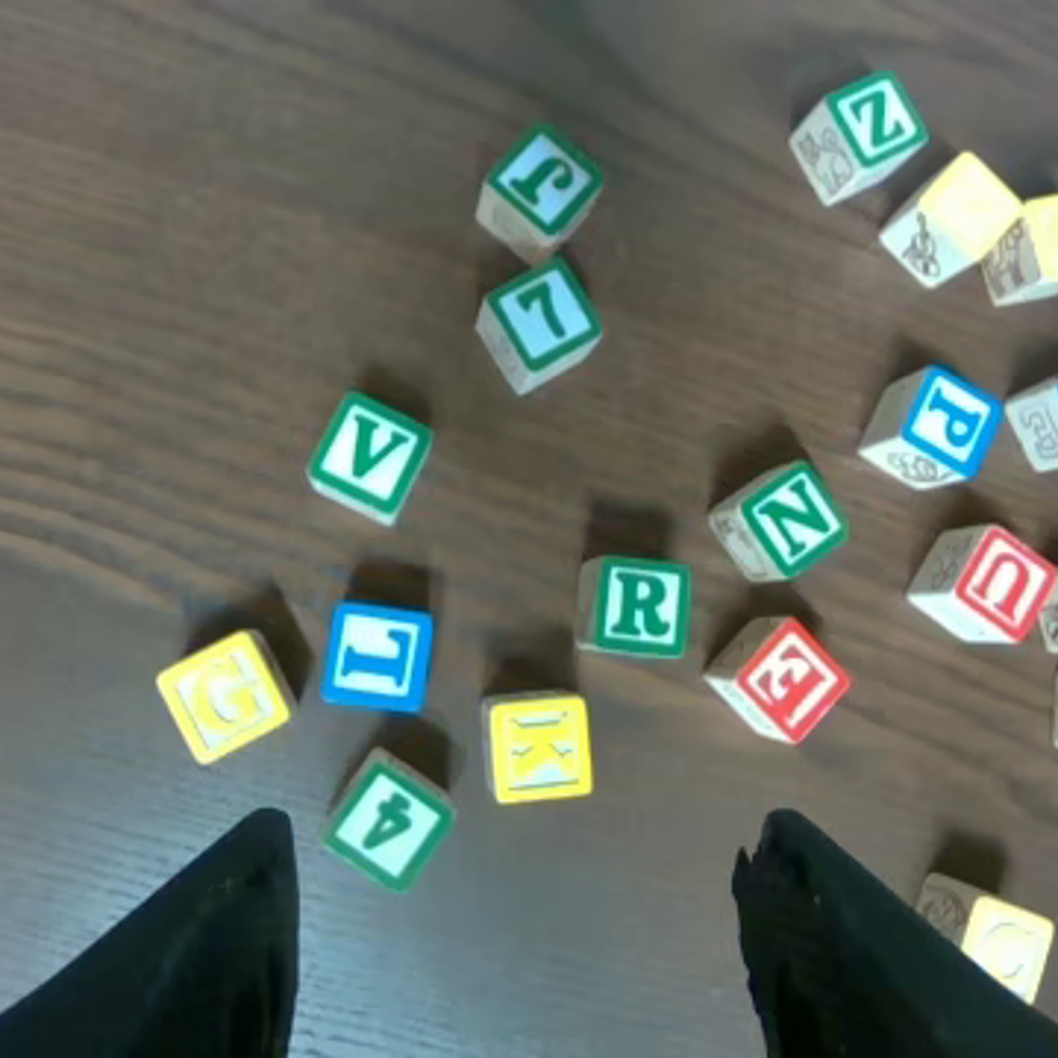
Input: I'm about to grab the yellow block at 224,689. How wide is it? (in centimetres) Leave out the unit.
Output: 3.0
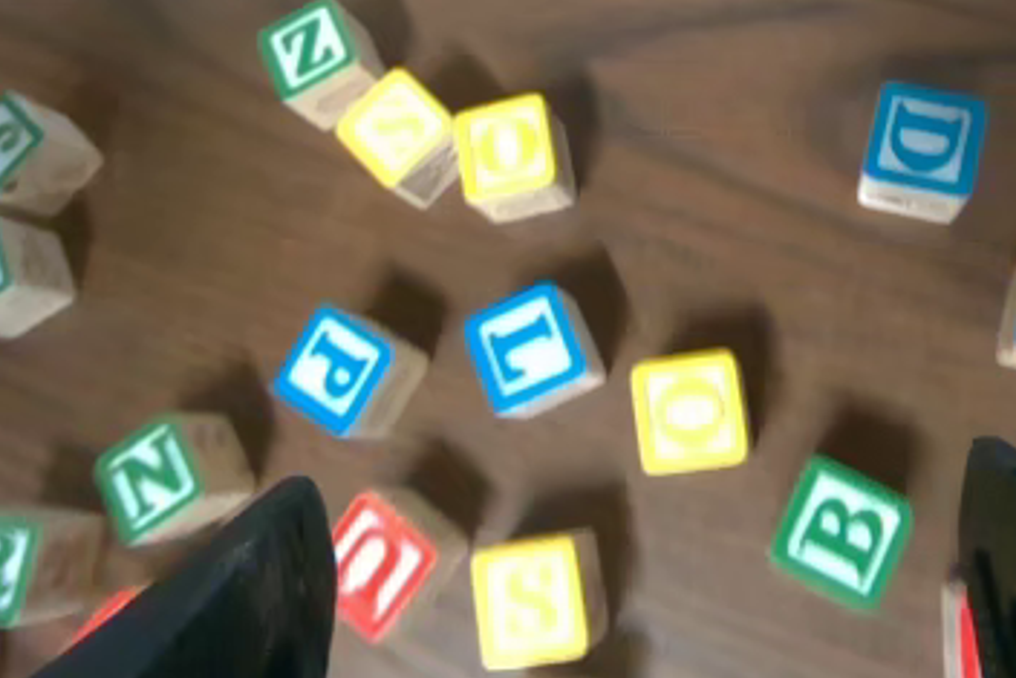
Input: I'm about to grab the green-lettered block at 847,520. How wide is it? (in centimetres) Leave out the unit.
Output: 3.0
